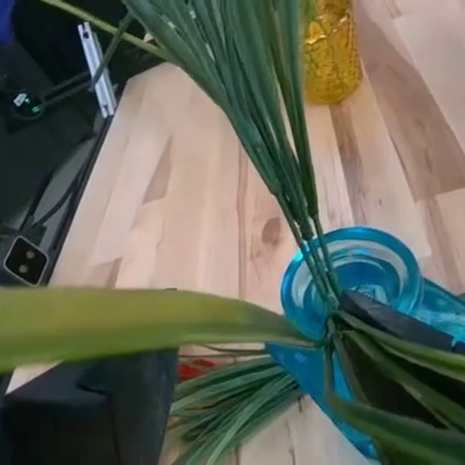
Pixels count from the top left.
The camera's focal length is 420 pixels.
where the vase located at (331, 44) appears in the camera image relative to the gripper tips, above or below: above
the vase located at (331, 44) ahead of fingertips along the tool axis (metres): 0.316
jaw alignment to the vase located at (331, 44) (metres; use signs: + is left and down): -0.083, -0.083
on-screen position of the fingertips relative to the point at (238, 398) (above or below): above
